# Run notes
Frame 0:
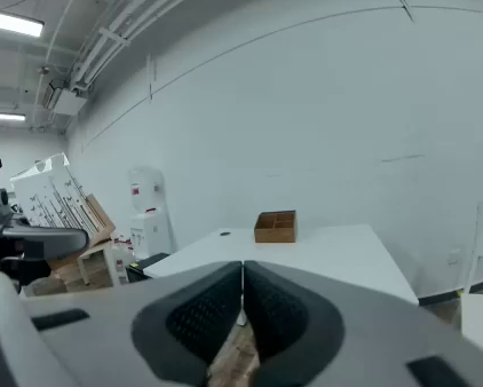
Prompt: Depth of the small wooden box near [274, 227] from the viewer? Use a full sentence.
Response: Measured from the camera, the small wooden box near [274, 227] is 0.841 m away.

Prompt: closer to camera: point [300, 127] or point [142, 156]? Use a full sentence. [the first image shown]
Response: From the camera's viewpoint, the closer of point [300, 127] and point [142, 156] is point [300, 127].

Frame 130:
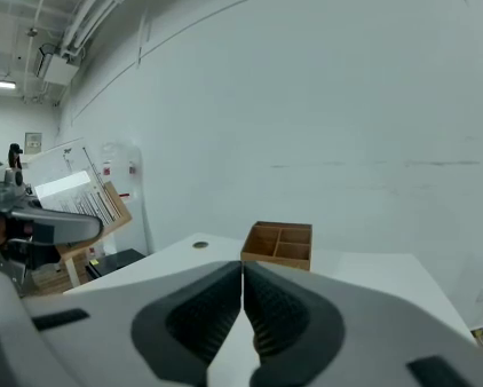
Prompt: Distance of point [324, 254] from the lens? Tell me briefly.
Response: The distance between the lens and point [324, 254] is 0.561 m.

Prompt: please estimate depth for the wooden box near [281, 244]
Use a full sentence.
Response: The wooden box near [281, 244] is at a depth of 0.489 m.

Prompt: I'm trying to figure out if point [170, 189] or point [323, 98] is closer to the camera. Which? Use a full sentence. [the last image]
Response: In the depth comparison of point [170, 189] and point [323, 98], the closer one is point [323, 98].

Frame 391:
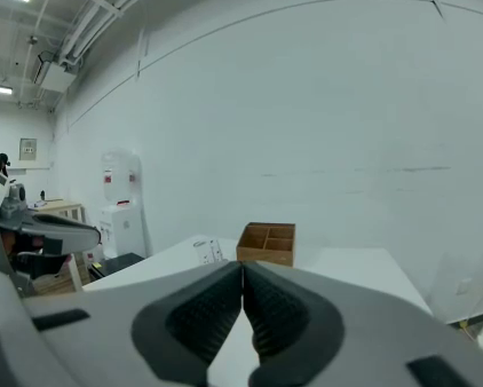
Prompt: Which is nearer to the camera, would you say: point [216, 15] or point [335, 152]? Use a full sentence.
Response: The nearer to the camera, of point [216, 15] and point [335, 152], is point [335, 152].

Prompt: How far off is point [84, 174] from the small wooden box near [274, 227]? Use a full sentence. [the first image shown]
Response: The segment joining the small wooden box near [274, 227] and point [84, 174] has a length of 4.048 m.

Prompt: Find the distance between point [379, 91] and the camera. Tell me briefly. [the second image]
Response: The scene depth at point [379, 91] is 0.554 m.

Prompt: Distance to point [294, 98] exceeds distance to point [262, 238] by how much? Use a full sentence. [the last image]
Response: The additional distance from the camera to point [294, 98], beyond point [262, 238], is 0.154 m.

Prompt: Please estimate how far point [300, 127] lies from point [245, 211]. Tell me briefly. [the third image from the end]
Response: Going straight from point [300, 127] to point [245, 211] covers 0.711 m.

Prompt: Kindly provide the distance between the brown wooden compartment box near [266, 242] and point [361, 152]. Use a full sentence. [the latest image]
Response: The estimated distance from point [361, 152] to the brown wooden compartment box near [266, 242] is 0.630 m.

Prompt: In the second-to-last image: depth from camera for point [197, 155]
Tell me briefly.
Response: Point [197, 155] is at a depth of 1.016 m.

